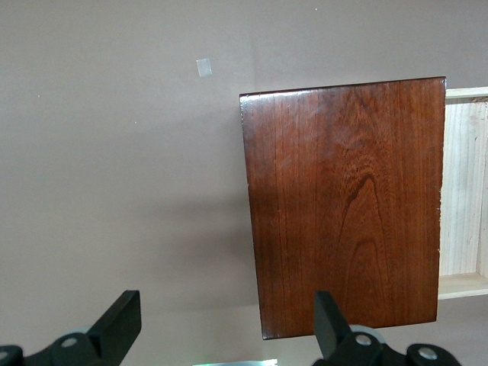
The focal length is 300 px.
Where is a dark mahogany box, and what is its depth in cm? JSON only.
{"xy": [343, 206], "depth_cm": 38.9}
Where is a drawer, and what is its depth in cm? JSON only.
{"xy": [463, 191], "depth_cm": 48.7}
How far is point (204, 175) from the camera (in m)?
0.59
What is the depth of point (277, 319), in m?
0.42
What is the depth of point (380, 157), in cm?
37.8
